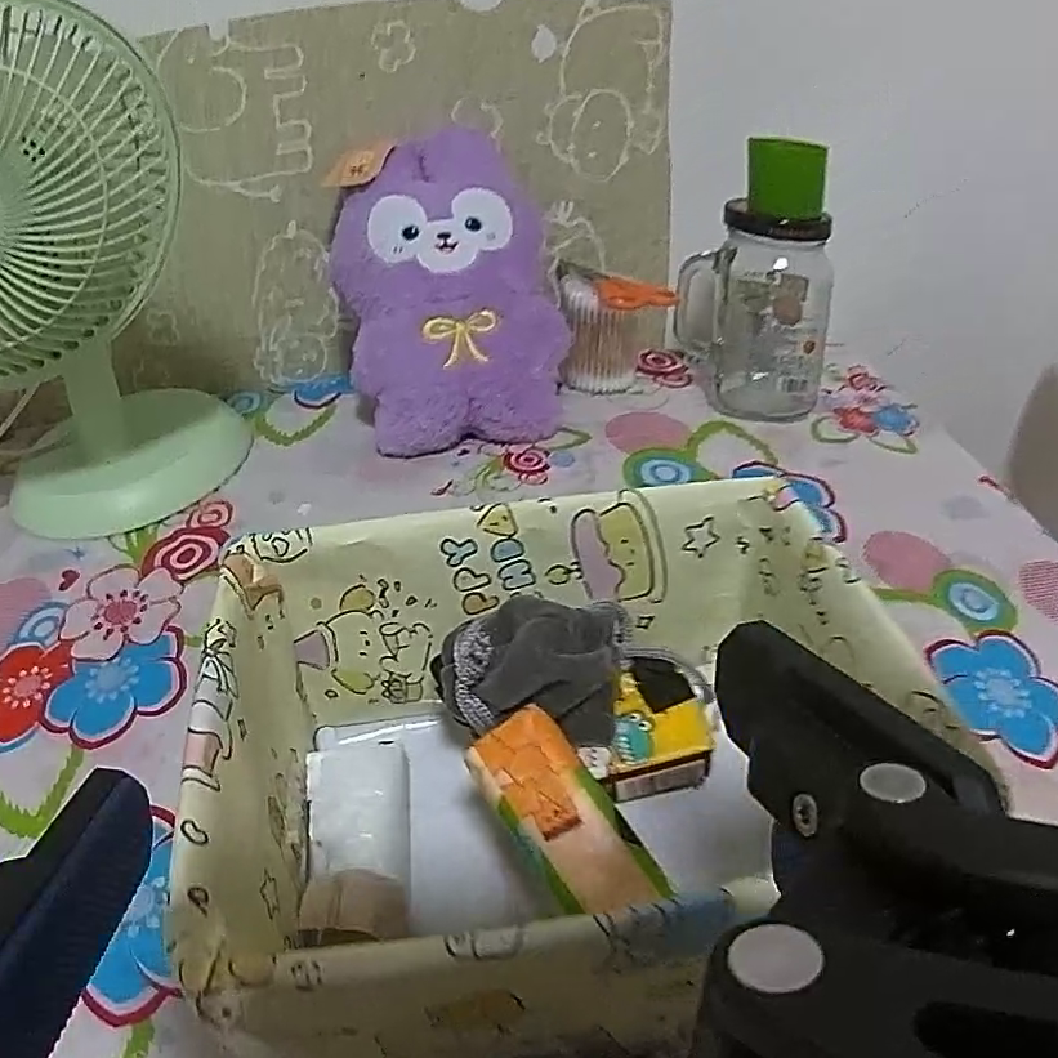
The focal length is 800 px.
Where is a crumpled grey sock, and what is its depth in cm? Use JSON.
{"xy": [540, 663], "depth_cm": 22.8}
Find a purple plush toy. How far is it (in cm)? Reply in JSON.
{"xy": [450, 302], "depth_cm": 45.9}
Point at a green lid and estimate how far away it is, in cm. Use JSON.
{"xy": [789, 181], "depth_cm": 41.4}
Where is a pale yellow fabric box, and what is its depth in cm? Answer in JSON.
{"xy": [450, 998], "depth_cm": 13.9}
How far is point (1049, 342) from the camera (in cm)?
64.5
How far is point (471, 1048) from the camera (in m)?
0.16
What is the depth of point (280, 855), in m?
0.21
